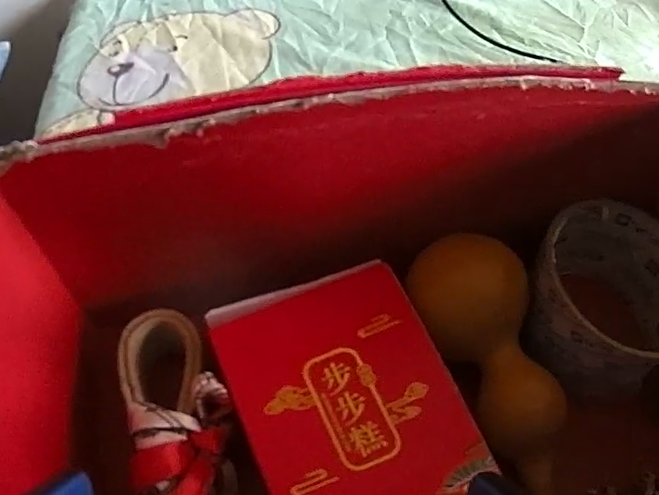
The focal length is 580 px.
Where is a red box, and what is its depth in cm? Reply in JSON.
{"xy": [18, 315], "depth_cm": 19.2}
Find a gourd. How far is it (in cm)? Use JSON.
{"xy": [490, 323], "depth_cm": 22.9}
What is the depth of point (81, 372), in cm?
24.7
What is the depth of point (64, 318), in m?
0.240
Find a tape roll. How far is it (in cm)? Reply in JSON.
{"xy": [616, 300], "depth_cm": 26.4}
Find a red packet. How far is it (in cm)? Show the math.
Location: (355, 423)
Endpoints: (264, 480), (463, 401)
Size in pixels = √((463 - 264)² + (480 - 401)²) = 214 px
Actual size ≈ 8.0 cm
Depth = focal length × actual size / size in pixels = 580 × 8.0 / 214 = 21.7 cm
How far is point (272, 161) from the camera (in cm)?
19.6
